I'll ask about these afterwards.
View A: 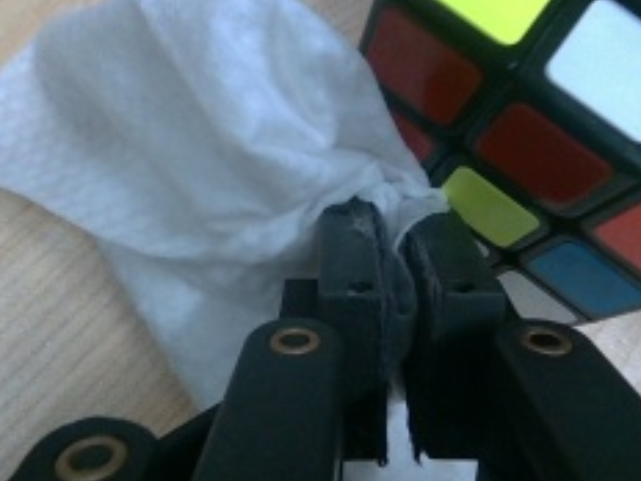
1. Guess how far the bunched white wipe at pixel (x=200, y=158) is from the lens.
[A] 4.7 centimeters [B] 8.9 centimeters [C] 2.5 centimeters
B
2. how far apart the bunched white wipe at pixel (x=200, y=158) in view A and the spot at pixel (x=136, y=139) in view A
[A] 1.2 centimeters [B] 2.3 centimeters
A
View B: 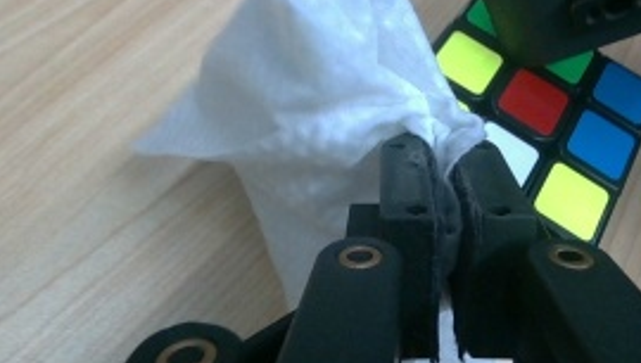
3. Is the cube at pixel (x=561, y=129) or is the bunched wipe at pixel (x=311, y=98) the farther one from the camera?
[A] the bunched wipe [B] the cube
B
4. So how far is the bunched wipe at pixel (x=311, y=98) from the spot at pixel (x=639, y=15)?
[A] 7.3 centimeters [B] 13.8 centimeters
A
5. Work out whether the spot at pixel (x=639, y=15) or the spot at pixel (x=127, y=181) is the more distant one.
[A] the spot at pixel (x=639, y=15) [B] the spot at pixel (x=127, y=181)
B
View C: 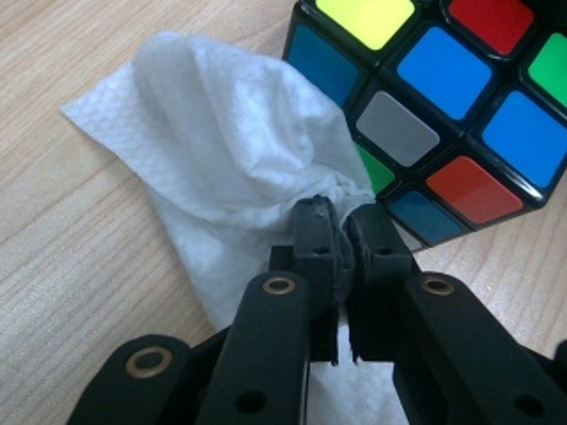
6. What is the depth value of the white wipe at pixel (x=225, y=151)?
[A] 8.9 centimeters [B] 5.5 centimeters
A
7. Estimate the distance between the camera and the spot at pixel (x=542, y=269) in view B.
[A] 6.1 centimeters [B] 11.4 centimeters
A
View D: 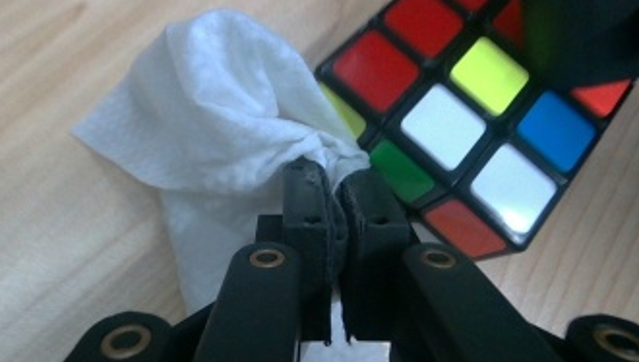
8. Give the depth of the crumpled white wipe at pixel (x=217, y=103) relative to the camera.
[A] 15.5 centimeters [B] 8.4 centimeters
B
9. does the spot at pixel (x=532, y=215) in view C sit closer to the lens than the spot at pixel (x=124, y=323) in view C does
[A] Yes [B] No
B
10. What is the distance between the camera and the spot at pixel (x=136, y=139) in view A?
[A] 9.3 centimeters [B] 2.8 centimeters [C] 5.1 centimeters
A
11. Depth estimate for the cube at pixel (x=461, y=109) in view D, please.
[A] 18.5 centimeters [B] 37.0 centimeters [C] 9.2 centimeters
C
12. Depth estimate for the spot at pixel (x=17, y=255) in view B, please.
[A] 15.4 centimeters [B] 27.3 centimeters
A
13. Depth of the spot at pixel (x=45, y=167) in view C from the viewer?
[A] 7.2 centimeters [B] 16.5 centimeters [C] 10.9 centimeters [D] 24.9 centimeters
C
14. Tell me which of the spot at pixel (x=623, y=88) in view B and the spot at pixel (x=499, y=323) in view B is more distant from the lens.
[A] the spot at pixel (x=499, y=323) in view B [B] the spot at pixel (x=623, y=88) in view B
B
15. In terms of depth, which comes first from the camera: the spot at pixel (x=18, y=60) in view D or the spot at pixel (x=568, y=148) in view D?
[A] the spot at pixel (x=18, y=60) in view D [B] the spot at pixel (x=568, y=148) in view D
B
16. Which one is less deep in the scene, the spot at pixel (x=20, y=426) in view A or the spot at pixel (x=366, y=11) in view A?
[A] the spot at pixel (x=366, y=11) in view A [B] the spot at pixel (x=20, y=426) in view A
B
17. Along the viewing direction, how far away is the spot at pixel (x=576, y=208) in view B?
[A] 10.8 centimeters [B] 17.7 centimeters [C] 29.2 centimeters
A
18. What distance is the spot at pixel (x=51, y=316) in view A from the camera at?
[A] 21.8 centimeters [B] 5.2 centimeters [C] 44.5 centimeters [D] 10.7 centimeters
D
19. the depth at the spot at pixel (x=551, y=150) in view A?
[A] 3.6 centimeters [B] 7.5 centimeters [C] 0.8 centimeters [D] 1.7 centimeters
B
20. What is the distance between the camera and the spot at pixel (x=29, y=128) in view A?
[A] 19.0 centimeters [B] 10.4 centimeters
B
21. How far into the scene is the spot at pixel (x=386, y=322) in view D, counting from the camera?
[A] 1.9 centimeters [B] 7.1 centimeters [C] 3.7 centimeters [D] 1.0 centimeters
B
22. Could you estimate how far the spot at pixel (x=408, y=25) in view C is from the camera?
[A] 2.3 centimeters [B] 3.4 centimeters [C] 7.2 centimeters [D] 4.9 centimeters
C
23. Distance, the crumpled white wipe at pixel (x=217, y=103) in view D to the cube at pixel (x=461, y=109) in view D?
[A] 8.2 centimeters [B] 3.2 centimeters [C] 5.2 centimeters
C
